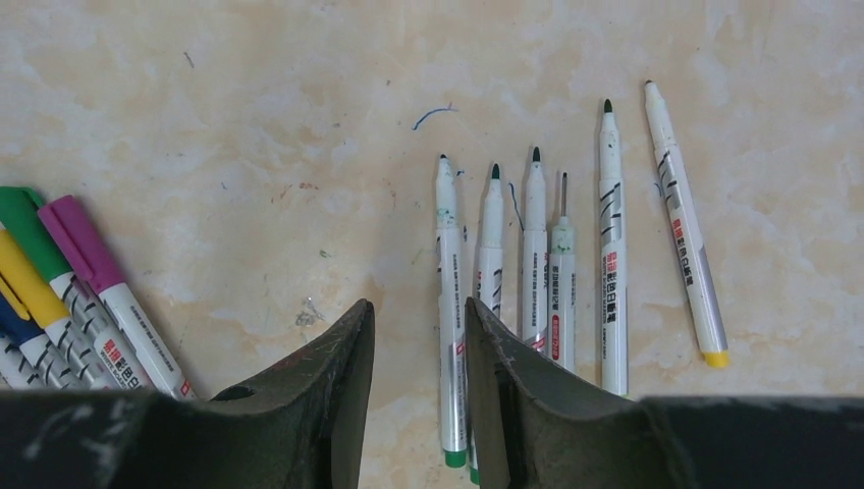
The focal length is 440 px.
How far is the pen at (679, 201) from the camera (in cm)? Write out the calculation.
Actual span: about 12.8 cm
Endpoints: (651, 82), (718, 367)
Span in the image = sqrt((718 - 651)^2 + (367 - 82)^2) = 293 px
Depth = focal length * actual span / span in the image = 440 * 12.8 / 293 = 19.2 cm
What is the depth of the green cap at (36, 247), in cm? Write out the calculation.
Actual span: about 4.0 cm
Endpoints: (12, 186), (50, 280)
Span in the image = sqrt((50 - 12)^2 + (280 - 186)^2) = 101 px
Depth = focal length * actual span / span in the image = 440 * 4.0 / 101 = 17.4 cm
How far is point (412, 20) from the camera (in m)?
0.19
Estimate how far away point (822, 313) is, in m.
0.20
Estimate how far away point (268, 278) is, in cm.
18.5
